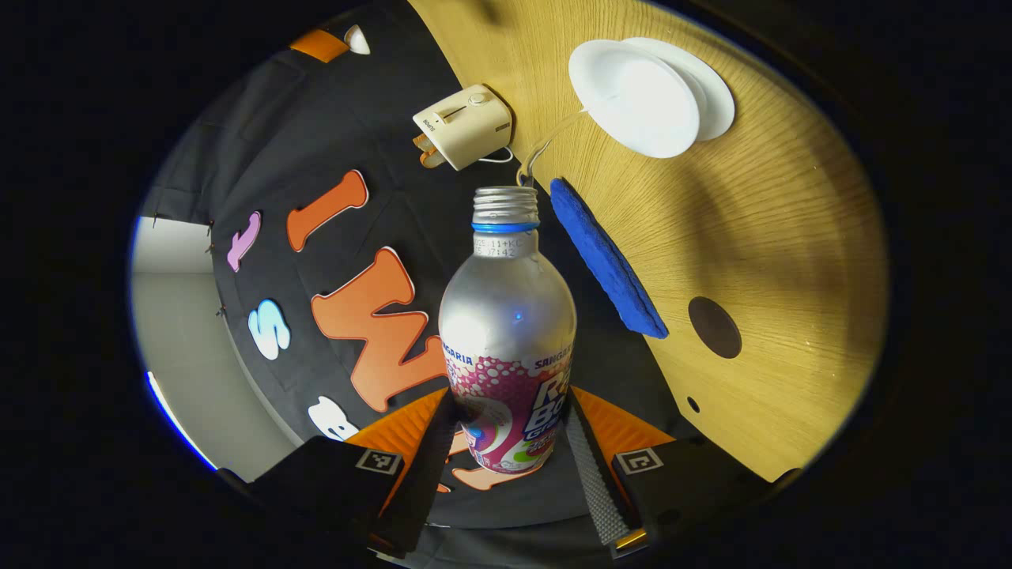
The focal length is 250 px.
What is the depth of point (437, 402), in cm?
11.5
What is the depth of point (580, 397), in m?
0.118
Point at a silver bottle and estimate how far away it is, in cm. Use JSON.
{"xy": [507, 310], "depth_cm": 8.3}
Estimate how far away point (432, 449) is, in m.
0.083
